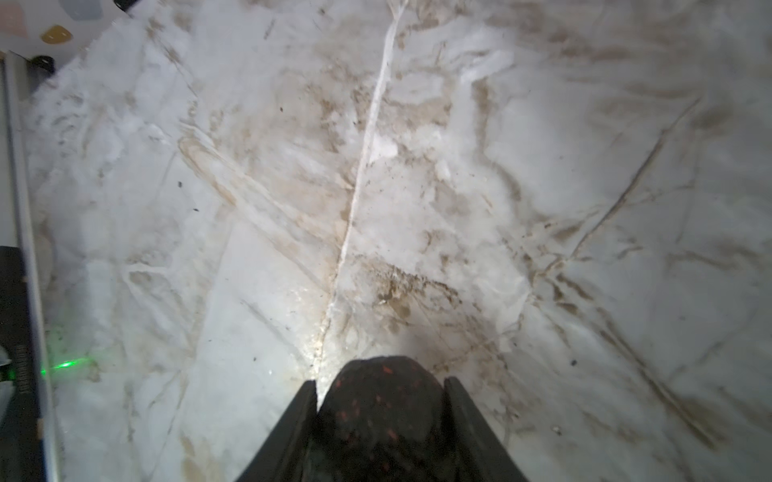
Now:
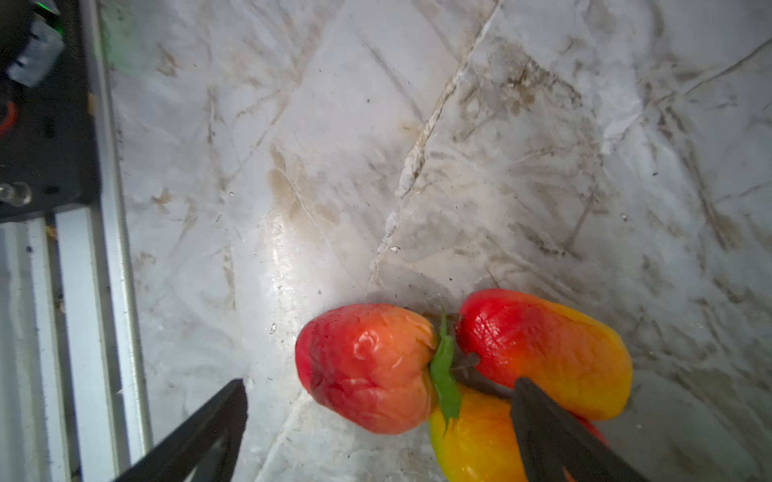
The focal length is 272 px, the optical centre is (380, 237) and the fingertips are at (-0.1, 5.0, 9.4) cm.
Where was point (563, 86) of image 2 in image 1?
[436, 286]
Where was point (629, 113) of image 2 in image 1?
[516, 295]
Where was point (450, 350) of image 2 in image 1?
out of view
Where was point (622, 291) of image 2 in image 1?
out of view
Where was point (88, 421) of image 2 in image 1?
out of view
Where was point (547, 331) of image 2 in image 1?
out of view
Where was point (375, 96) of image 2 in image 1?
[259, 352]
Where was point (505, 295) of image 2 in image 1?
out of view
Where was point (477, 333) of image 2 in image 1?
out of view
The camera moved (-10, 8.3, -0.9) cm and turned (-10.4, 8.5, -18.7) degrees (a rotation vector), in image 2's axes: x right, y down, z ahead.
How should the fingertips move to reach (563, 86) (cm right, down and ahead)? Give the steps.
Same point in image 1: (436, 286)
Lens distortion: small
Without the rotation = (436, 286) rotated by (10.4, -8.5, 18.7) degrees = (385, 245)
Shift in x = 385 − 563 = -178 px
Pixels from centre = 385 − 380 = 5 px
Depth = (focal length × move right − pixels from centre × move ahead) / shift = (272 × (-10) − 5 × (-0.9)) / (-178) = (-2720 − (-4.5)) / (-178) = -2715.5 / (-178) = 15.3 cm
Right of the camera ≈ 10.4 cm
Down from the camera ≈ -8.0 cm
Offset = (right, down, depth) − fingertips = (10.4, -8.0, 15.3) − (-0.1, 5.0, 9.4) = (10.5, -13.0, 5.9) cm
Would the fingertips close on that exact spot? no
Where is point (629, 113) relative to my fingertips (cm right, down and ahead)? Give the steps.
Same point in image 1: (516, 295)
Lens distortion: small
Without the rotation = (516, 295) rotated by (10.4, -8.5, 18.7) degrees = (450, 274)
Shift in x = 450 − 629 = -179 px
Pixels from centre = 450 − 380 = 70 px
Depth = (focal length × move right − pixels from centre × move ahead) / shift = (272 × (-10) − 70 × (-0.9)) / (-179) = (-2720 − (-63)) / (-179) = -2657 / (-179) = 14.8 cm
Right of the camera ≈ 13.6 cm
Down from the camera ≈ -6.4 cm
Offset = (right, down, depth) − fingertips = (13.6, -6.4, 14.8) − (-0.1, 5.0, 9.4) = (13.7, -11.4, 5.4) cm
Would the fingertips close on that exact spot? no
